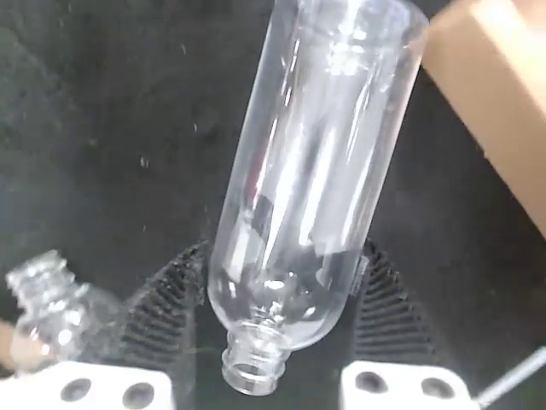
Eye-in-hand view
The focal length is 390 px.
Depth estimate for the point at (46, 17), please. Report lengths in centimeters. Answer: It's 14 centimeters away.
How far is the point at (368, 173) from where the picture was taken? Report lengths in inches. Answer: The camera is 5 inches from the point at (368, 173).
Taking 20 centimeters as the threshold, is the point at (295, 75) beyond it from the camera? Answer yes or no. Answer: No
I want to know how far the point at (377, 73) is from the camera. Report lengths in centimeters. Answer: Roughly 12 centimeters.
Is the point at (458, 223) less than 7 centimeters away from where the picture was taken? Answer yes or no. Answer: No
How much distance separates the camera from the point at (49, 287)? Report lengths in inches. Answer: That's 6 inches.
